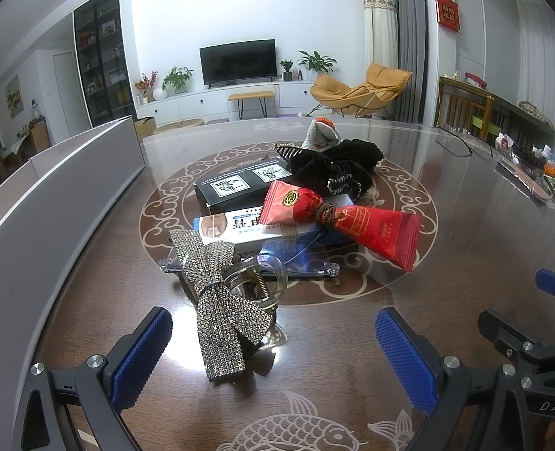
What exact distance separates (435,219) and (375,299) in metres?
0.138

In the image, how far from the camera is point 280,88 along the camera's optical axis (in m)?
2.321

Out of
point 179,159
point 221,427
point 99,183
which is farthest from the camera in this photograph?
point 179,159

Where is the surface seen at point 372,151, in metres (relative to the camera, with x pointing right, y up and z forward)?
(0.126, 0.099, 0.295)

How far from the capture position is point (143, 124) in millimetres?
2113

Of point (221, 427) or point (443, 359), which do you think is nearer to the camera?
point (443, 359)

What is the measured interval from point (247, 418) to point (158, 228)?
0.202 m

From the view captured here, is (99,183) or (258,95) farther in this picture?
(258,95)

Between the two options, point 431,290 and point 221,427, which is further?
point 431,290

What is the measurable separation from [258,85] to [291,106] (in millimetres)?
430

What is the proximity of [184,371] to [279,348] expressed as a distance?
2.45 inches

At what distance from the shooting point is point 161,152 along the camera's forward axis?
1.449 ft

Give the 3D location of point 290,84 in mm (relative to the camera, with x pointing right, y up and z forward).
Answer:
(145, 1514, 2296)

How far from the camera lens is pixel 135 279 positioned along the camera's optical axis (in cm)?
18.3

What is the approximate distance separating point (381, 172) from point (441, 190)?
0.295 feet

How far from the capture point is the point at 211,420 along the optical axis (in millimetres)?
99

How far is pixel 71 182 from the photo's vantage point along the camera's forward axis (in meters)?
0.198

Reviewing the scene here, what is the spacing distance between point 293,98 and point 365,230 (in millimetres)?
2628

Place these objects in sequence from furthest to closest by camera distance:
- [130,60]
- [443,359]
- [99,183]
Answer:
[130,60] > [99,183] > [443,359]

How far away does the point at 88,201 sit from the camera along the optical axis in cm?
23.3

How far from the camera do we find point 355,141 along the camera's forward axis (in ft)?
0.906

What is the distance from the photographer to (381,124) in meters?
0.517

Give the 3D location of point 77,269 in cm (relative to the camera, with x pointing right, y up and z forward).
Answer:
(-21.6, -4.3, 19.5)
